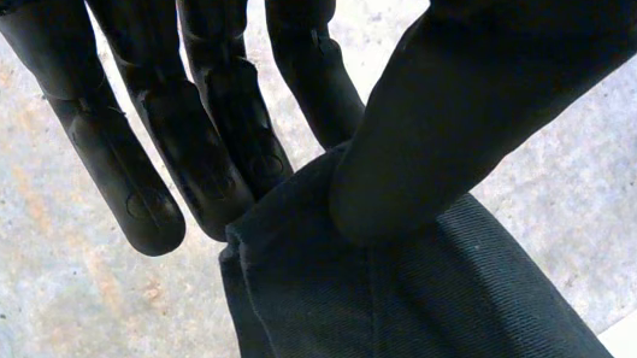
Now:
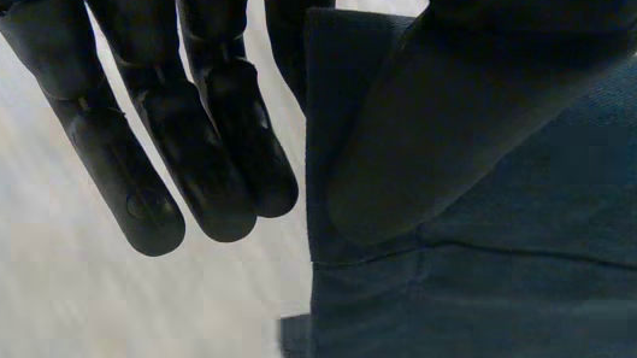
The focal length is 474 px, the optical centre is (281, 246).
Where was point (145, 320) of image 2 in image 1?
out of view
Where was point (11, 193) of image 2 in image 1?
[122, 348]
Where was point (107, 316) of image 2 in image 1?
out of view
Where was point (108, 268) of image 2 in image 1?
out of view
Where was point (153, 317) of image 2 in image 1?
out of view
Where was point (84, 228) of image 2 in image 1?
out of view
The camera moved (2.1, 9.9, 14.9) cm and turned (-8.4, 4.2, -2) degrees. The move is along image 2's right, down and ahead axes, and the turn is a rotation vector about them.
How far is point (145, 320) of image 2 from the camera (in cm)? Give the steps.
Same point in image 1: out of view, so can't triangulate
Estimated depth: about 57.5 cm
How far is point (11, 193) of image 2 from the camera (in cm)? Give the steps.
Same point in image 1: (122, 348)
Lens distortion: small
Corrected for the turn = (122, 348) rotated by (8.4, -4.2, 2) degrees = (84, 273)
Shift in y = 273 - 193 = 80 px
Pixels from centre = 273 - 246 = 27 px
Depth = (focal length * move down - pixels from centre * move ahead) / shift = (474 * 9.9 - 27 * 14.9) / 80 = (4692.6 - 402.3) / 80 = 4290.3 / 80 = 53.6 cm
